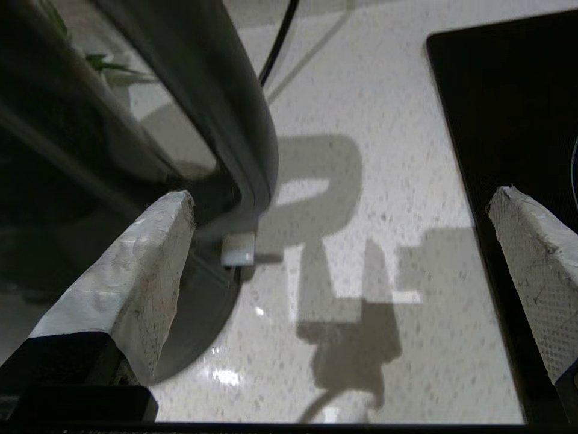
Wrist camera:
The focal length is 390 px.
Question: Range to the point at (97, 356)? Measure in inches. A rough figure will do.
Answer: 3 inches.

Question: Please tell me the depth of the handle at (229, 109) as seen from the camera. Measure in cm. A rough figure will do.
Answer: 11 centimetres.

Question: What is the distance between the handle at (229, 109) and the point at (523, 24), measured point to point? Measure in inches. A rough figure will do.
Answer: 12 inches.

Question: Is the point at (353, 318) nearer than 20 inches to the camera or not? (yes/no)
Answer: Yes.

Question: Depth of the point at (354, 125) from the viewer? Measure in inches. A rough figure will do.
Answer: 12 inches.

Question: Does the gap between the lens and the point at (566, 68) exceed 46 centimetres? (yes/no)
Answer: No.

